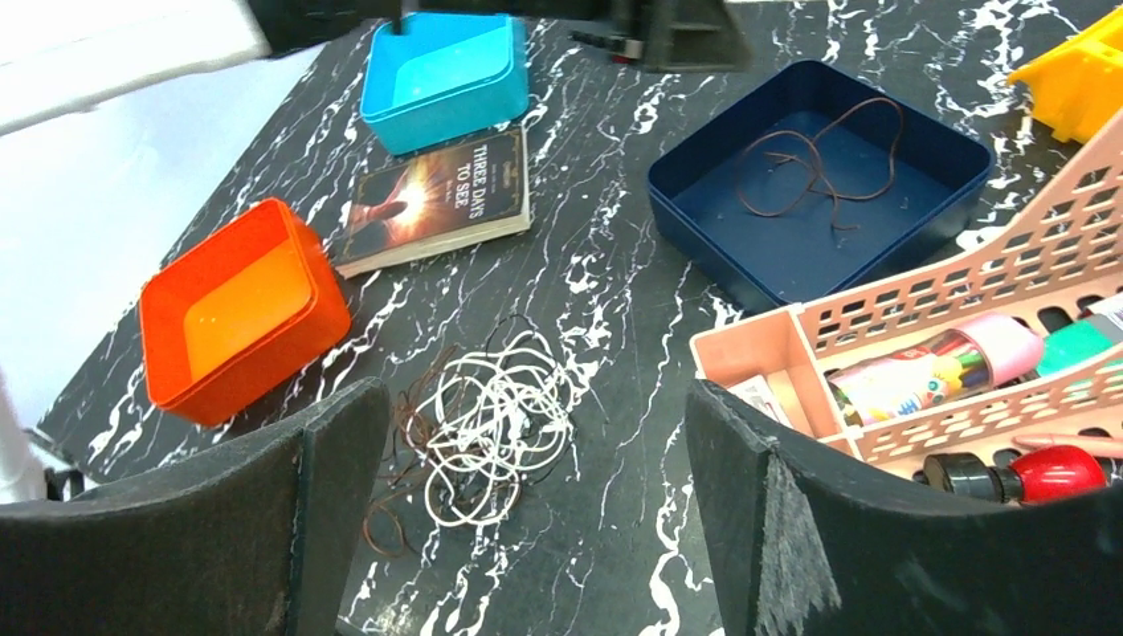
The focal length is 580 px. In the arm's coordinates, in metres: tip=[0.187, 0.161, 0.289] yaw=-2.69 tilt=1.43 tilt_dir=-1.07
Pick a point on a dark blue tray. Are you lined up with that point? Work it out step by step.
Dark blue tray: pixel (781, 261)
Spot straight below the gripper: (687, 559)
Error right in the image ~ 0.103 m
Error up in the image ~ 0.215 m
Image right, in the arm's axes = (cos(yaw), sin(yaw)) = (cos(-2.69), sin(-2.69)) = (-0.900, -0.436)
Image up, in the arm's axes = (-sin(yaw), cos(yaw)) = (0.436, -0.900)
Move = error right * image right + error up * image up = 0.103 * (-0.900, -0.436) + 0.215 * (0.436, -0.900) = (0.001, -0.238) m
New position = tip + move = (0.187, 0.161) + (0.001, -0.238) = (0.188, -0.077) m
Length of the move = sqrt(0.001**2 + (-0.238)**2) = 0.238 m
Lined up (within 0.02 m)? 0.238 >= 0.02, so no
